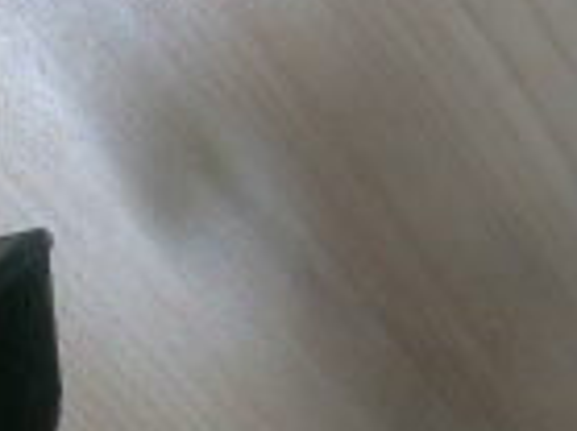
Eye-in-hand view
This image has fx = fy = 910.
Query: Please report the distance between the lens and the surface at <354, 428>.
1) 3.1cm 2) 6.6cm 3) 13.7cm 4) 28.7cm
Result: 3) 13.7cm
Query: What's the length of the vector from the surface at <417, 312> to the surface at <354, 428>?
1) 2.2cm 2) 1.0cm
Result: 1) 2.2cm
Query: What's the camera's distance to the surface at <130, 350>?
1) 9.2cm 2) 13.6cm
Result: 2) 13.6cm
